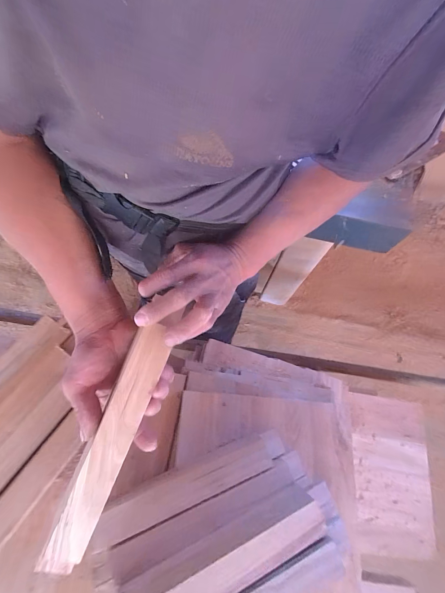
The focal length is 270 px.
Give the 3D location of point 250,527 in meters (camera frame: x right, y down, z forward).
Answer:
(0.035, 0.298, 0.364)

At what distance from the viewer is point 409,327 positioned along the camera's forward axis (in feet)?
4.560

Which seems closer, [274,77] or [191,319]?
[274,77]

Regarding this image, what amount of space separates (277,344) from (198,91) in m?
1.203

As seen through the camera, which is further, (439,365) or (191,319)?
(439,365)

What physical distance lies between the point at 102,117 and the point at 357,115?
0.191 meters

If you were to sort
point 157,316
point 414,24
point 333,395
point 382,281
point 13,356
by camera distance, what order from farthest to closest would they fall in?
point 382,281 > point 333,395 > point 13,356 > point 157,316 > point 414,24

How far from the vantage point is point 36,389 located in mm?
377

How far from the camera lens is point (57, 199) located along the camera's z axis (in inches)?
11.07

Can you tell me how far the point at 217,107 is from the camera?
7.04 inches

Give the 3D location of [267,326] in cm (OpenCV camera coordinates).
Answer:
(21.0, 13.7, 130.2)

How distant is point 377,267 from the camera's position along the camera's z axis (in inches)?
59.44

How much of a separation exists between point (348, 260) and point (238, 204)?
4.444ft

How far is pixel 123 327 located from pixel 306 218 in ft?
0.863

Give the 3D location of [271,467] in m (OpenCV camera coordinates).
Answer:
(0.069, 0.244, 0.402)

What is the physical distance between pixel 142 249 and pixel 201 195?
115mm

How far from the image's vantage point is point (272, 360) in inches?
22.41

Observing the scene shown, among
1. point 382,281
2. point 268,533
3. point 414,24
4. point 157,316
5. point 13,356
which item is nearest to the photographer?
point 414,24

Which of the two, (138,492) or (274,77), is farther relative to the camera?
(138,492)

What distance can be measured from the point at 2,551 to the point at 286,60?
0.622 metres

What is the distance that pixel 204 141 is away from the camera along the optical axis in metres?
0.201

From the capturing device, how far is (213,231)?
0.363 m

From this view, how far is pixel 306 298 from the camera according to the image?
138.4cm
